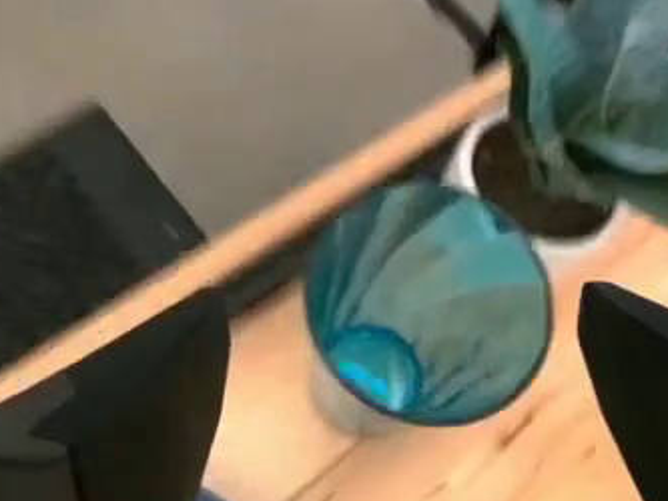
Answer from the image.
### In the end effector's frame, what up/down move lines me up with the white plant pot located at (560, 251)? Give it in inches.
Down 3.4 in

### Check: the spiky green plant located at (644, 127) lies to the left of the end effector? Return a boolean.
False

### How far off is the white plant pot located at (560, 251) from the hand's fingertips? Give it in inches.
About 10.2 in

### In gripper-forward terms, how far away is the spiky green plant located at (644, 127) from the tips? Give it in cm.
About 19.8 cm

